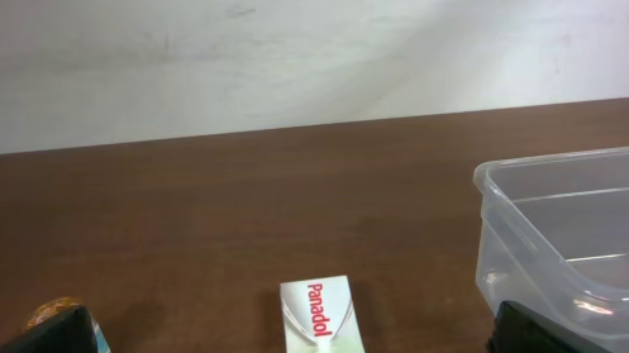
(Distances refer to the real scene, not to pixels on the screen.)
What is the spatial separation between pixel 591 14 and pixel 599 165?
39.8cm

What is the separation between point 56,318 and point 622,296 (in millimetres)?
223

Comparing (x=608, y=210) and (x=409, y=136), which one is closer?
(x=608, y=210)

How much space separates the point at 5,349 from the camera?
69 mm

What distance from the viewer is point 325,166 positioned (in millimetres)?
505

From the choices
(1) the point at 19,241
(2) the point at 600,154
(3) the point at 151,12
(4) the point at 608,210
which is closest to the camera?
(2) the point at 600,154

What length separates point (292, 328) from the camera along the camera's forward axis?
0.866 ft

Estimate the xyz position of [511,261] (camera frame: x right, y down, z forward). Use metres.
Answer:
(0.125, 0.054, 0.265)

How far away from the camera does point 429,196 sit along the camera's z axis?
440 millimetres

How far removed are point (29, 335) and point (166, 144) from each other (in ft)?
1.766

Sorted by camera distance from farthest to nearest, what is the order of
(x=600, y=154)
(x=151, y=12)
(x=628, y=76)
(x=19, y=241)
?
(x=628, y=76) > (x=151, y=12) > (x=19, y=241) > (x=600, y=154)

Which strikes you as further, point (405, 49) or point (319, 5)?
point (405, 49)

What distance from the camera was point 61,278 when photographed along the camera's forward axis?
0.352m

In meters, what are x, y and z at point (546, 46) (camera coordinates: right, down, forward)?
(0.330, -0.186, 0.599)

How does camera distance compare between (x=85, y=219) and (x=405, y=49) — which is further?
(x=405, y=49)

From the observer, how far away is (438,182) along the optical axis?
0.462 m

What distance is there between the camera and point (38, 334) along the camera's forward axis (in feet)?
0.245

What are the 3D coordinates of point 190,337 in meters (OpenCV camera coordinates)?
(-0.091, 0.118, 0.295)

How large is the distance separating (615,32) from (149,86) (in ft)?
2.180

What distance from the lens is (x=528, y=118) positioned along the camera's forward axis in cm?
60.1

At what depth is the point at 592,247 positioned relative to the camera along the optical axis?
34.0 centimetres

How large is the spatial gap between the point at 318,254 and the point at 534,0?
471 millimetres

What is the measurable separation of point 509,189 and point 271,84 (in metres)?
0.374
